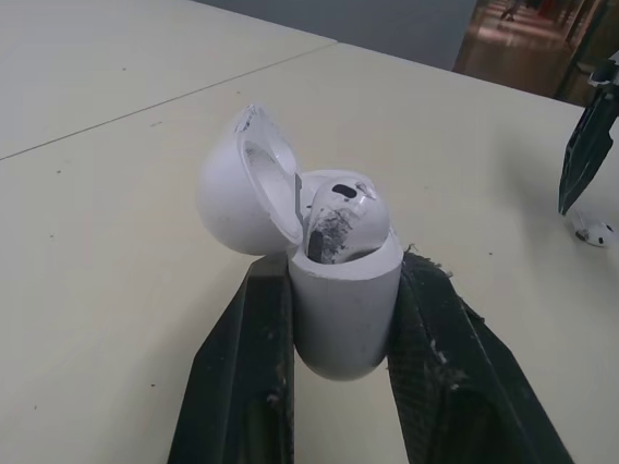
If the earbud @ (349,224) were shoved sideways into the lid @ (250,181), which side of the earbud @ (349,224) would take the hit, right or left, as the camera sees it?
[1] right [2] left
2

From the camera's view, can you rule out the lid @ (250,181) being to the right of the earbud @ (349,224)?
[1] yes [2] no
1

